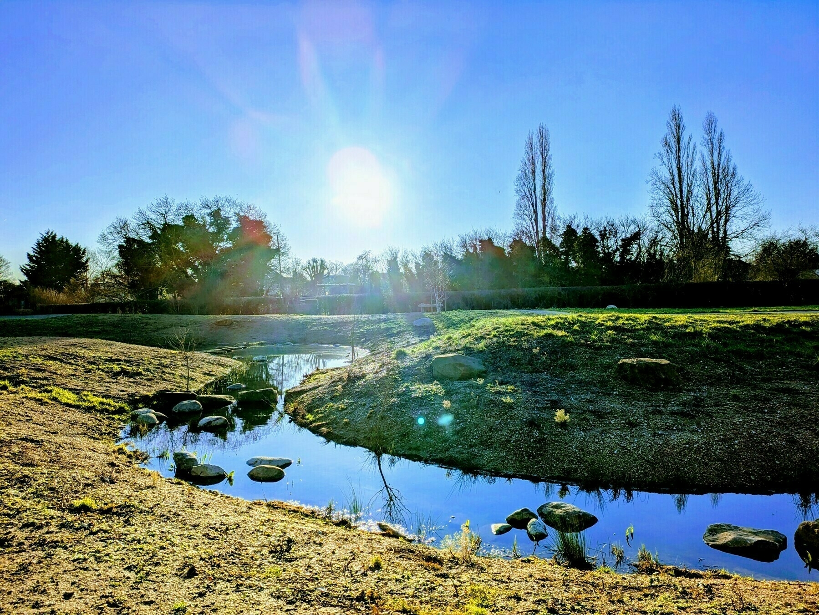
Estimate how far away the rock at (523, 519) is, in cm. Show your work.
Edges: (512, 526), (530, 510)
Real size ≈ 29.1 cm
Size in the image = √((530 - 512)² + (526 - 510)²) = 24 px
Focal length ≈ 450 px
Distance from the camera = focal length · real size / size in the image = 450 · 29.1 / 24 = 545.6 cm
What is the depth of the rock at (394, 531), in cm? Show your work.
Edges: (377, 524), (413, 540)
Real size ≈ 43.5 cm
Size in the image = √((413 - 377)² + (540 - 524)²) = 39 px
Distance from the camera = focal length · real size / size in the image = 450 · 43.5 / 39 = 501.9 cm
